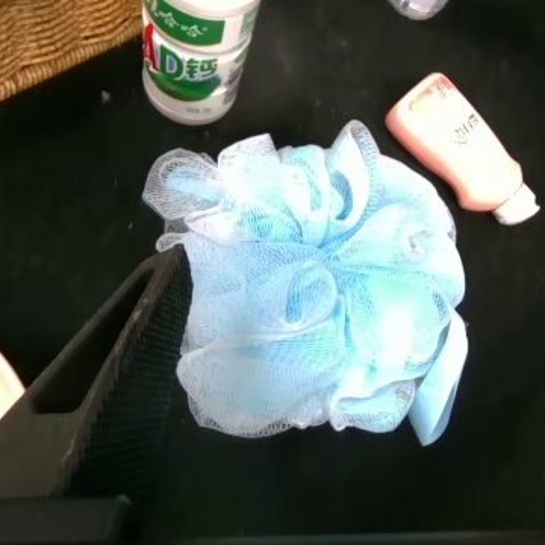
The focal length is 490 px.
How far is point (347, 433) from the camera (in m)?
0.260
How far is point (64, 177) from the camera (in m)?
0.247
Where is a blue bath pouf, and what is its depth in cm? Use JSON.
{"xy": [318, 295], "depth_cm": 17.7}
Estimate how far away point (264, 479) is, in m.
0.240
